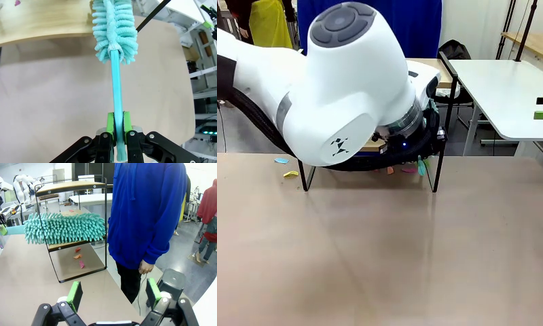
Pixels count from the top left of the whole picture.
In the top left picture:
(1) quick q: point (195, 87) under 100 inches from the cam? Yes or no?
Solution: yes
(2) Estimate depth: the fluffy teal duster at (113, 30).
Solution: about 5.7 inches
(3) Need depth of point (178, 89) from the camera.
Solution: about 19.4 inches
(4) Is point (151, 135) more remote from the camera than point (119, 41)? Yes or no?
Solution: no
